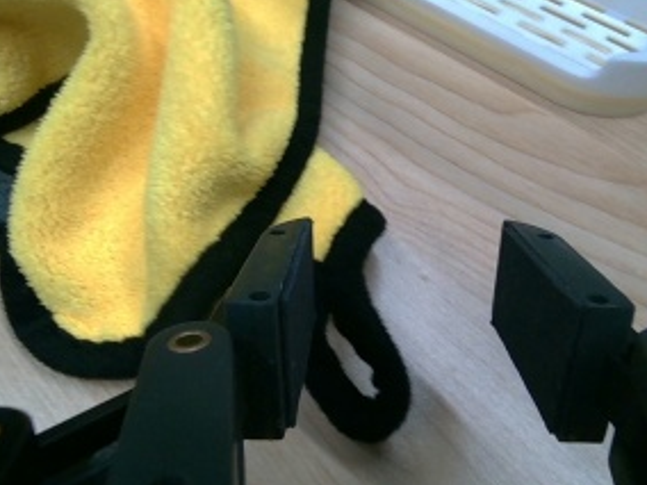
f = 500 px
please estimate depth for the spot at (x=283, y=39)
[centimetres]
18.3 cm.
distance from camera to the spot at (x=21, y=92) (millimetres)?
161 mm from the camera.
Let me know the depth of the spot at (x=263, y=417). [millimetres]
Looks like 78 mm.
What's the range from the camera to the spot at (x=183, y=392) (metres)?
Roughly 0.063 m from the viewpoint.
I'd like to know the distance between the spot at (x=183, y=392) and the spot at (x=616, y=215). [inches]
Approximately 5.9 in.
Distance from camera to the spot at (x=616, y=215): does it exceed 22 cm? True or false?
false
